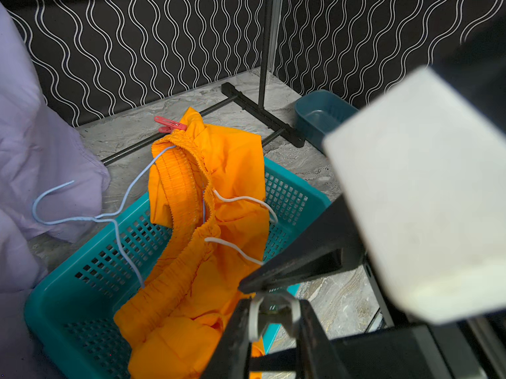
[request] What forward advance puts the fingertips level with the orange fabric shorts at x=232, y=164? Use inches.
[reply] approx. 11.9 in
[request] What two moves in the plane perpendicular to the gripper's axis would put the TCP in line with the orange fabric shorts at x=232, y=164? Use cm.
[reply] left by 7.8 cm, down by 5.2 cm
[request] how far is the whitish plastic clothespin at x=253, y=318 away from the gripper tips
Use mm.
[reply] approx. 13 mm
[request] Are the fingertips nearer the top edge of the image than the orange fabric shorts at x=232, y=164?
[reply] no
